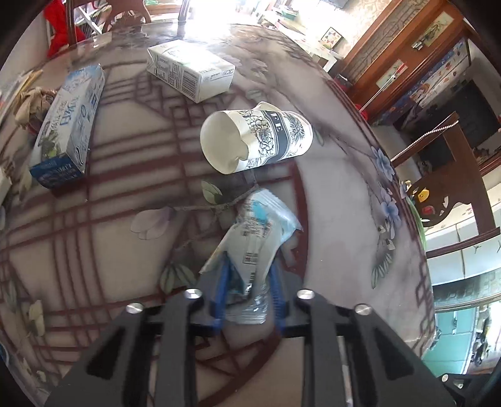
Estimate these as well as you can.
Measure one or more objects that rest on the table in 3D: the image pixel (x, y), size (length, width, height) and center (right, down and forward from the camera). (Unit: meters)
- white paper cup: [232, 141]; [0.089, 0.062, 0.048]; [0.008, -0.057, 0.159] m

